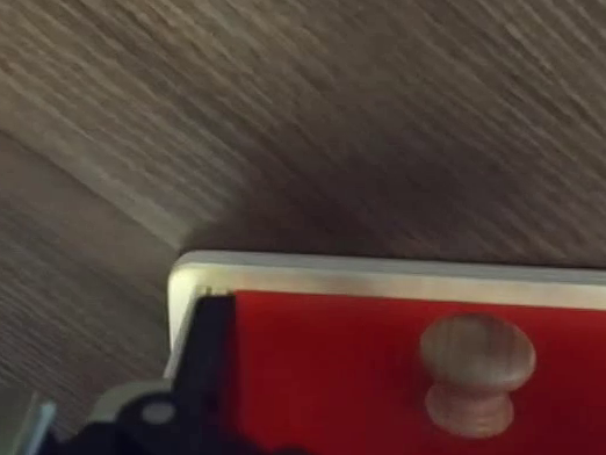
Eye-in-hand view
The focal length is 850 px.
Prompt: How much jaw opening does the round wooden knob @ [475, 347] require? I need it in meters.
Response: Around 0.019 m, I'd say.

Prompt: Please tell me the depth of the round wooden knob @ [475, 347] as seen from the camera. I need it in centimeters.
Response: I'd say 17.2 cm.

